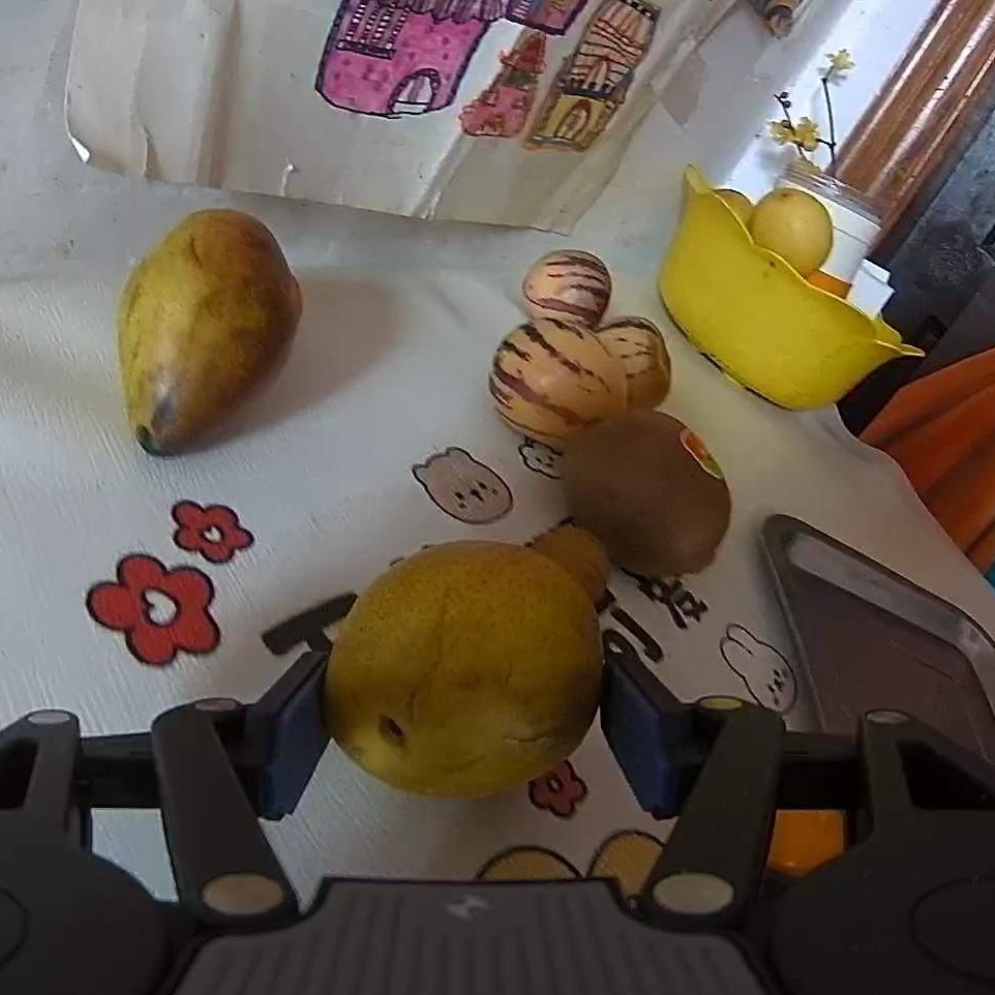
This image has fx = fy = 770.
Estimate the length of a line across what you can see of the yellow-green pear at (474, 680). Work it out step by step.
Real size ≈ 4.6 cm
Edges: (453, 543), (493, 795)
Size in the image = sqrt((493 - 453)^2 + (795 - 543)^2) = 255 px
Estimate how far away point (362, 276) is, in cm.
33.7
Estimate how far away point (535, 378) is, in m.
0.277
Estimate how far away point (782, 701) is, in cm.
26.0
